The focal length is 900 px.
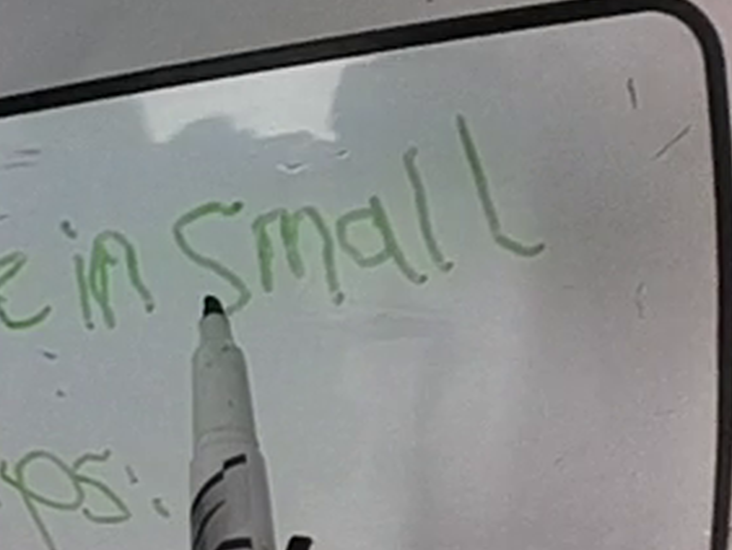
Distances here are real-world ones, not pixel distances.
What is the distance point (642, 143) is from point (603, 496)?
0.11 metres

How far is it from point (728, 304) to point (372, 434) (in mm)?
110

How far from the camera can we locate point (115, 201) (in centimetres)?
24.6

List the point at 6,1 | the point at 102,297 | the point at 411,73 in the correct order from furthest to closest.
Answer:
the point at 6,1 > the point at 102,297 > the point at 411,73

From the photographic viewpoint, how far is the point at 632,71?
226 millimetres

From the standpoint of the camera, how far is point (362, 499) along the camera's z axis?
10.72 inches

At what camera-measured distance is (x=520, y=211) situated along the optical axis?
240 mm

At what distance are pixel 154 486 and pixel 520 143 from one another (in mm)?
154

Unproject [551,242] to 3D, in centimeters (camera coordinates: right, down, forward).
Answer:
(5.1, -0.8, 24.2)

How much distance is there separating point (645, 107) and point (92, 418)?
0.19m

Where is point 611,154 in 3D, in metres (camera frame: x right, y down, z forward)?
(0.066, -0.031, 0.233)

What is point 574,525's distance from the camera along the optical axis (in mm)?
271

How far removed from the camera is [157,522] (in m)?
0.28

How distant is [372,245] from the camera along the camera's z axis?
0.805 ft

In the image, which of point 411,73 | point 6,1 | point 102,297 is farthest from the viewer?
point 6,1

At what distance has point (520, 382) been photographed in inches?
10.08

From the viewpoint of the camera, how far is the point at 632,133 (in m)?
0.23

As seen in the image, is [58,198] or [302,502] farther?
[302,502]

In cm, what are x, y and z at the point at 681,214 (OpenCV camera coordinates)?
(8.7, -1.5, 23.7)

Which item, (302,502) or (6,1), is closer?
(302,502)

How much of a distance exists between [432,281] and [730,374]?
9.5cm

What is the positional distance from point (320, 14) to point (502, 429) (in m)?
0.37
